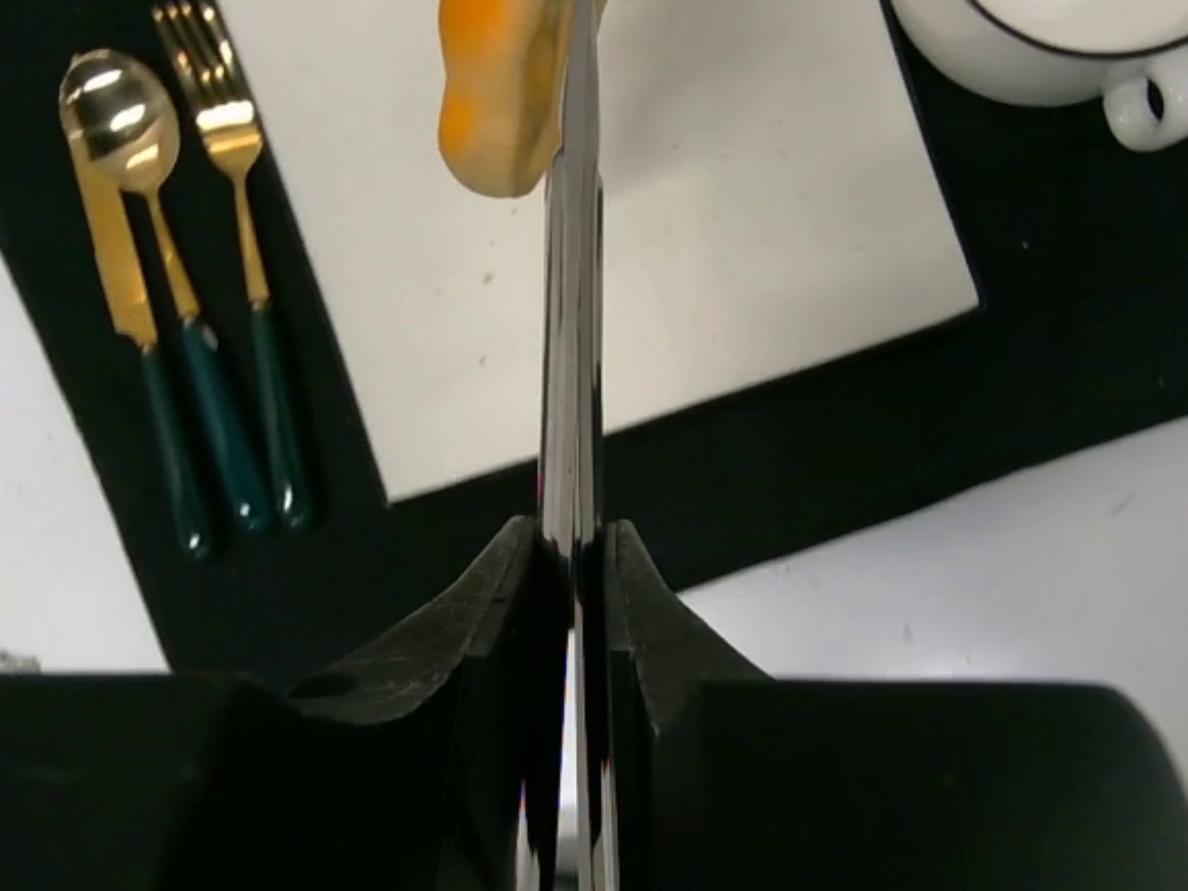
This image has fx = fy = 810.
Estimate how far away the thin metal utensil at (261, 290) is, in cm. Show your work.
Actual size ≈ 17.8 cm
Endpoints: (189, 1), (309, 477)
Size in the image = √((309 - 189)² + (477 - 1)²) = 491 px
Depth = focal length · actual size / size in the image = 810 · 17.8 / 491 = 29.4 cm
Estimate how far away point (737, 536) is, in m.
0.281
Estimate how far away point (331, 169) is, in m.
0.282
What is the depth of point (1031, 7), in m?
0.227
